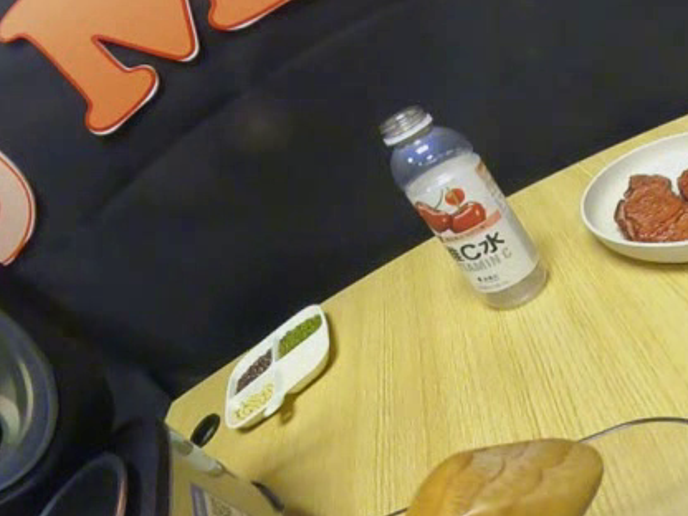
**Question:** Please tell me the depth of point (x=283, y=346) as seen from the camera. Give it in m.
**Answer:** about 0.62 meters

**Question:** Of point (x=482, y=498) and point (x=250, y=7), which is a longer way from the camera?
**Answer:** point (x=250, y=7)

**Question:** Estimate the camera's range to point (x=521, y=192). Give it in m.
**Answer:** about 0.60 meters

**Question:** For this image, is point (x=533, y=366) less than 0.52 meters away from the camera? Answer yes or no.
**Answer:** yes

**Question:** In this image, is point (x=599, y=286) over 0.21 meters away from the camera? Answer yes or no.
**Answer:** yes

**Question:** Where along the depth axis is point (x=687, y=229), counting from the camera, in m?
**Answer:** about 0.34 meters

